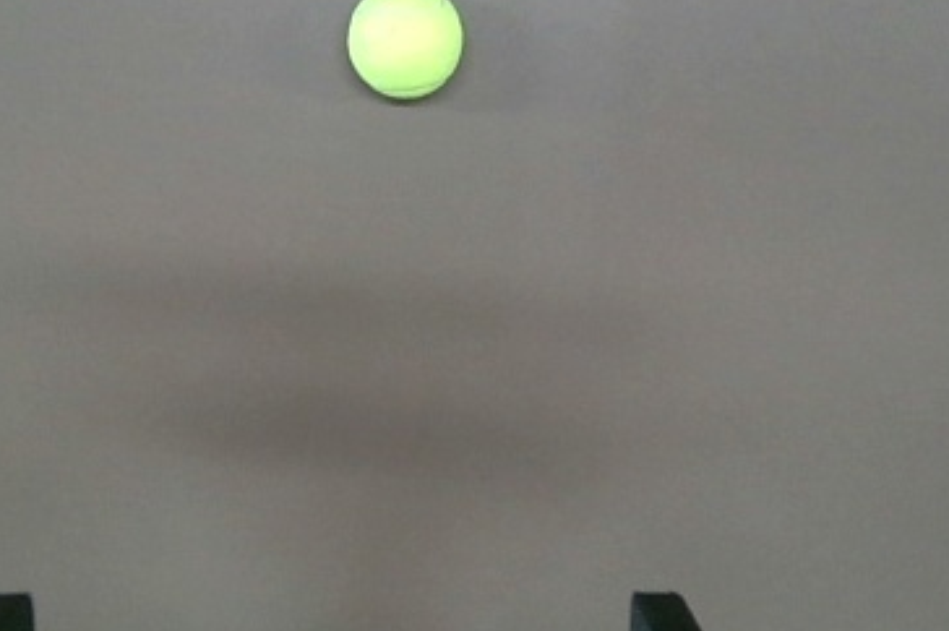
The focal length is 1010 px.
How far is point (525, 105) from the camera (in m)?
0.62
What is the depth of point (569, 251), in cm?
63.4
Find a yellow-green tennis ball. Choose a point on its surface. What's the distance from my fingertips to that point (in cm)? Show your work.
Where the fingertips would meet: pixel (335, 610), depth ≈ 16.4 cm
Yellow-green tennis ball: pixel (405, 40), depth ≈ 56.4 cm
Forward = object depth - fingertip depth = 56.4 - 16.4 = 40.0 cm
Right of the fingertips ≈ 1.4 cm
Down from the fingertips ≈ -16.7 cm
Straight-line distance = √(forward² + right² + down²) = √(40.0² + 1.4² + (-16.7)²) = 43.4 cm
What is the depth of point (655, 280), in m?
0.64
